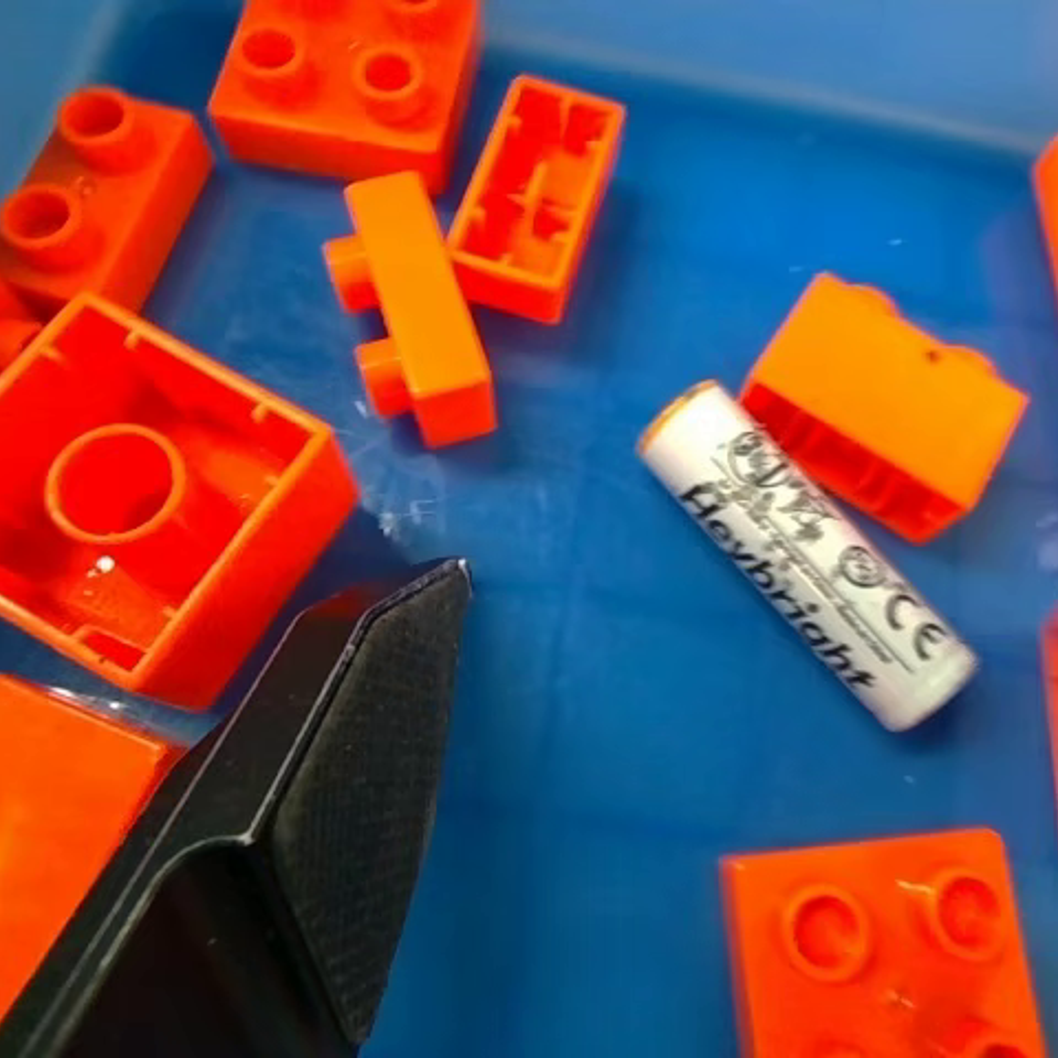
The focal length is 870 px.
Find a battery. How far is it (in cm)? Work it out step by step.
Location: (865, 622)
Endpoints: (665, 410), (944, 704)
Span in the image = √((944 - 665)² + (704 - 410)²) = 405 px
Physical span ≈ 5.1 cm
Distance from the camera = focal length × physical span / span in the image = 870 × 5.1 / 405 = 11.0 cm
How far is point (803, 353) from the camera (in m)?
0.115
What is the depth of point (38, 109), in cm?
12.3
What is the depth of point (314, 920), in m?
0.062
